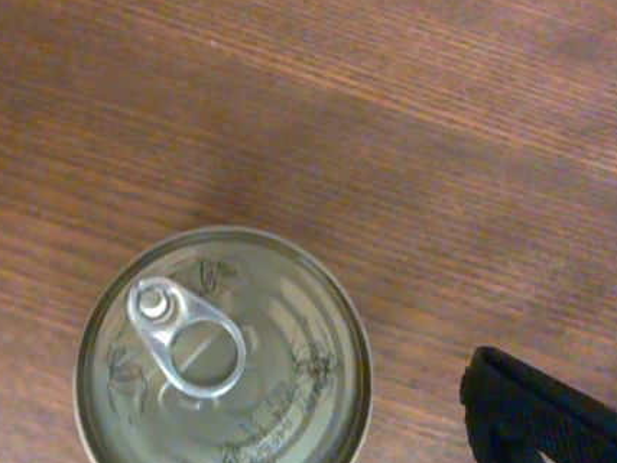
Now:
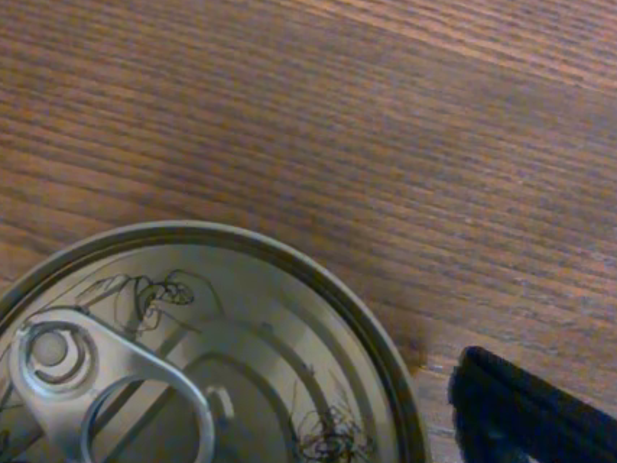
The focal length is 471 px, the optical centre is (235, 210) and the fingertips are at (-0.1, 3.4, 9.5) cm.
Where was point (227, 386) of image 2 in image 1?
[255, 327]
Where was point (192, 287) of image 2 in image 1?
[235, 267]
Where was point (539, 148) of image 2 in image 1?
[474, 187]
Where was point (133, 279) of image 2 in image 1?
[200, 261]
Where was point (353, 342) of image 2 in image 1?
[334, 308]
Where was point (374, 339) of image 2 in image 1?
[347, 309]
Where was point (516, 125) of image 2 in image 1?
[459, 170]
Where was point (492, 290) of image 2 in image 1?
[436, 284]
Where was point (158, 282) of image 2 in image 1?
[214, 264]
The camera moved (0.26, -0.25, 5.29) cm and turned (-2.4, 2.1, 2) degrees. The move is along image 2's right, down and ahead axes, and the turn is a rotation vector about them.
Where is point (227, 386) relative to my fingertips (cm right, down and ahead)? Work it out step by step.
Same point in image 1: (255, 327)
Lens distortion: small
Without the rotation = (255, 327) rotated by (2.4, -2.1, -2) degrees = (241, 306)
Disparity in y = 306 - 386 = -80 px
Pixels from centre = 306 - 210 = 96 px
Depth = (focal length * move down - pixels from centre * move ahead) / disparity = (471 * (-0.25) - 96 * 5.29) / (-80) = (-117.75 - 507.84) / (-80) = -625.59 / (-80) = 7.8 cm
Right of the camera = (x - centre x) * depth / focal length = (227 - 235) * 7.8 / 471 = -0.1 cm
Down from the camera = (y - centre y) * depth / focal length = (386 - 210) * 7.8 / 471 = 2.9 cm
From the fingertips = (right, down, depth) - fingertips = (-0.1, 2.9, 7.8) - (-0.1, 3.4, 9.5) = (0.0, -0.5, -1.7) cm
Between the fingers? maybe
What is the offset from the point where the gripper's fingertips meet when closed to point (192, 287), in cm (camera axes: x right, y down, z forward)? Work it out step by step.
Same point in image 1: (235, 267)
Lens distortion: small
Without the rotation = (235, 267) rotated by (2.4, -2.1, -2) degrees = (219, 247)
Disparity in y = 247 - 287 = -40 px
Pixels from centre = 247 - 210 = 37 px
Depth = (focal length * move down - pixels from centre * move ahead) / disparity = (471 * (-0.25) - 37 * 5.29) / (-40) = (-117.75 - 195.73) / (-40) = -313.48 / (-40) = 7.8 cm
Right of the camera = (x - centre x) * depth / focal length = (192 - 235) * 7.8 / 471 = -0.7 cm
Down from the camera = (y - centre y) * depth / focal length = (287 - 210) * 7.8 / 471 = 1.3 cm
From the fingertips = (right, down, depth) - fingertips = (-0.7, 1.3, 7.8) - (-0.1, 3.4, 9.5) = (-0.6, -2.1, -1.7) cm
Between the fingers? no
